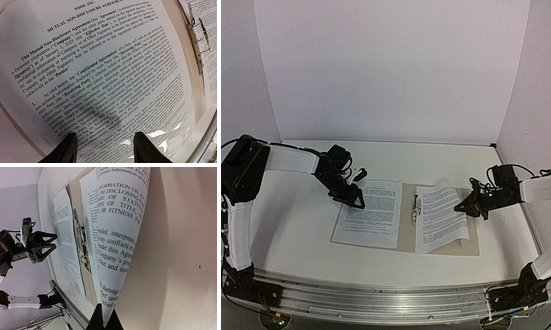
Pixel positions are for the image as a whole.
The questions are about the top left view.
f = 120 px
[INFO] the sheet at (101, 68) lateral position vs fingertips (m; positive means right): -0.003
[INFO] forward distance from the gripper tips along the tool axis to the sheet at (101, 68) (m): 0.030
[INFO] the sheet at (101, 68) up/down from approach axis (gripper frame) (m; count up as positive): +0.054
